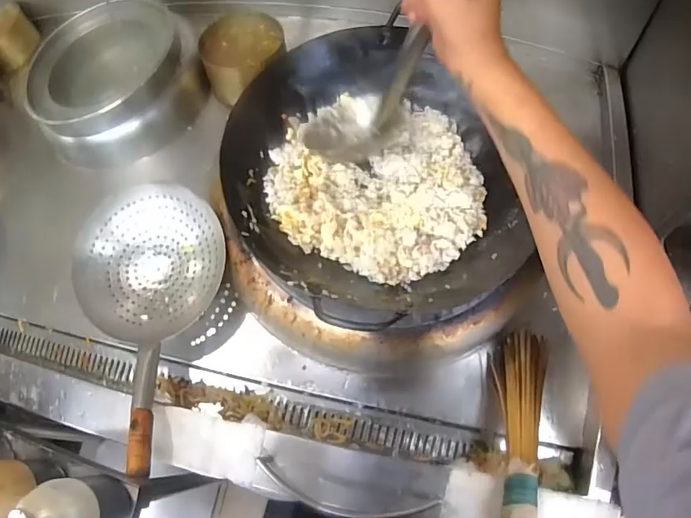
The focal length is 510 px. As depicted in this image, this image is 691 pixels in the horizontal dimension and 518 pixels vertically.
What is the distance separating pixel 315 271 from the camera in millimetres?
660

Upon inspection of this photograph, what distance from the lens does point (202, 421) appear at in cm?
65.9

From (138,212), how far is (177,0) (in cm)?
52.1

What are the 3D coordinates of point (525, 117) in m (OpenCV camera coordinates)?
(0.128, -0.103, 0.333)

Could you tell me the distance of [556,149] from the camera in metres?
0.326

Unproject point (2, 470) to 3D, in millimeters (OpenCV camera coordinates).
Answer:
(-433, 255, 486)

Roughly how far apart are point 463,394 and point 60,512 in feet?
1.971

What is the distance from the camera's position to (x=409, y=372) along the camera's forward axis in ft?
2.464

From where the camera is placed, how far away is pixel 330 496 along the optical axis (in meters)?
0.615

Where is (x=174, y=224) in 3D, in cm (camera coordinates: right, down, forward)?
(-27.2, -6.0, 77.8)

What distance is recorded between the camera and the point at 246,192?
667mm

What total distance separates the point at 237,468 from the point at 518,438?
1.270 ft

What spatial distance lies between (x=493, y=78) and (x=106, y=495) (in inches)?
26.95

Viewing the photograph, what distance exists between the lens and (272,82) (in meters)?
0.705

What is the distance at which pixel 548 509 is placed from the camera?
0.588 m

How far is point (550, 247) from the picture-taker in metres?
0.341
